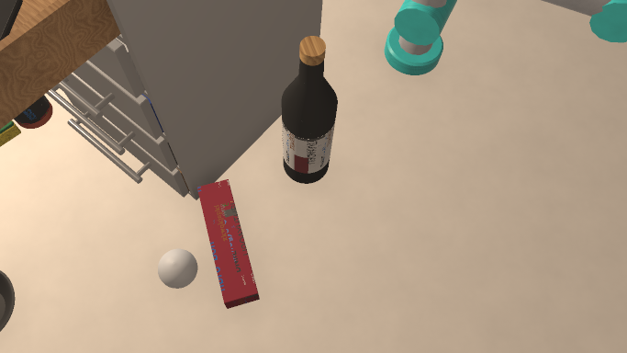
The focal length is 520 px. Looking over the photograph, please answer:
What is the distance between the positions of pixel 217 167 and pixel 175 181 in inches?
3.00

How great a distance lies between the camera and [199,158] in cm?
75.4

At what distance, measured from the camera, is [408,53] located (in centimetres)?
93.4

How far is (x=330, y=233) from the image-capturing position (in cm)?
82.3

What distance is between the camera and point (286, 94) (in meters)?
0.688

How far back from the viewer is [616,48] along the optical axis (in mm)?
1001

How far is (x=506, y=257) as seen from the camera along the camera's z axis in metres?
0.818

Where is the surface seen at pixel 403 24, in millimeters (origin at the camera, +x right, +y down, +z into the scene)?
(148, -250, 863)

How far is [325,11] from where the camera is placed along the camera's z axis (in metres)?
1.013

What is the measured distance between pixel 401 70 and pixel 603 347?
0.538 m

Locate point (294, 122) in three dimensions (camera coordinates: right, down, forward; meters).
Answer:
(-0.026, -0.071, 0.693)

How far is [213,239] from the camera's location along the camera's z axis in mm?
769

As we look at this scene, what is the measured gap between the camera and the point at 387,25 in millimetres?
1004

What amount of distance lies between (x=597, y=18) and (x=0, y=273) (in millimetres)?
962

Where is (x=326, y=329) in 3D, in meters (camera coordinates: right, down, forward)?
(0.018, 0.221, 0.761)
